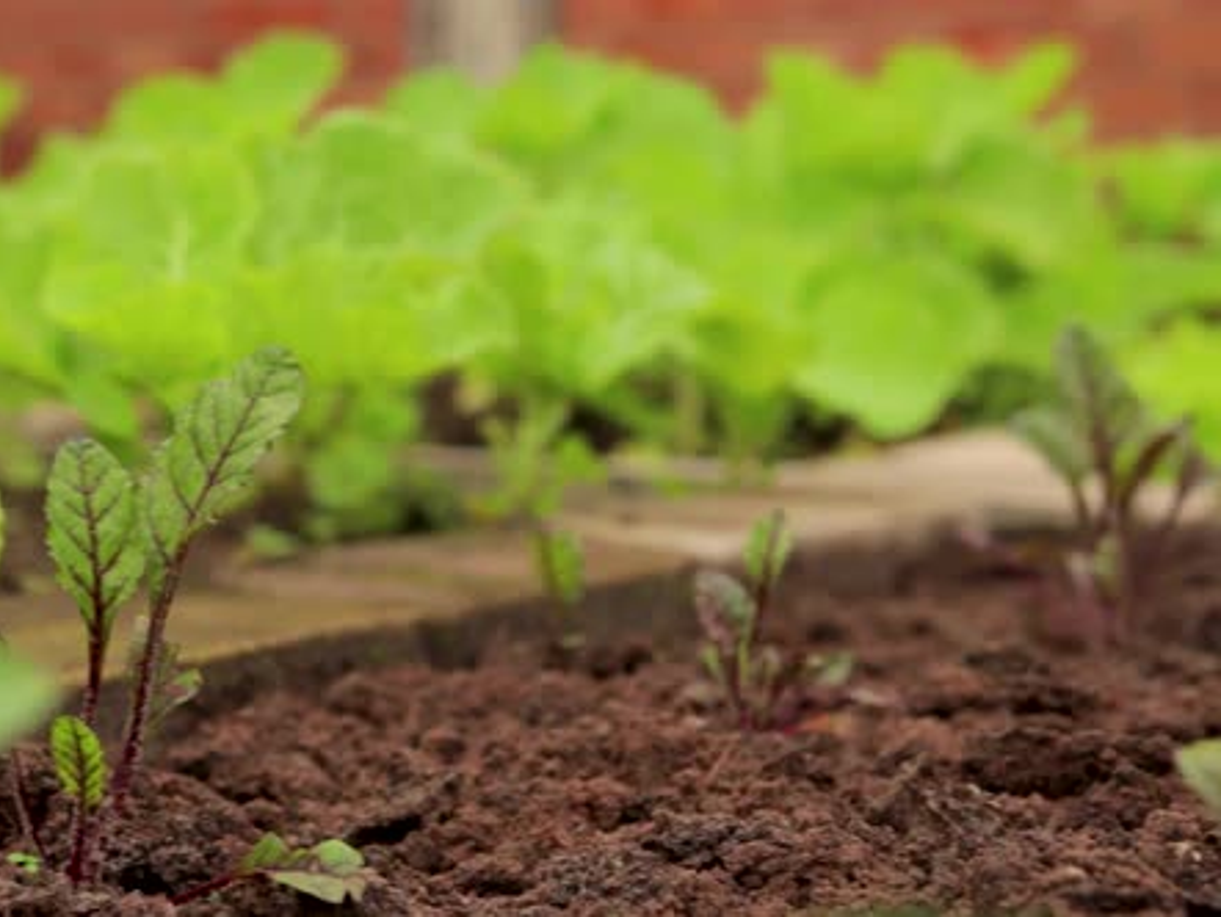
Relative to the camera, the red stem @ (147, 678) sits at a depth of 66.3 cm.
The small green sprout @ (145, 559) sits 65.6 cm from the camera.
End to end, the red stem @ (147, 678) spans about 5.8 cm.
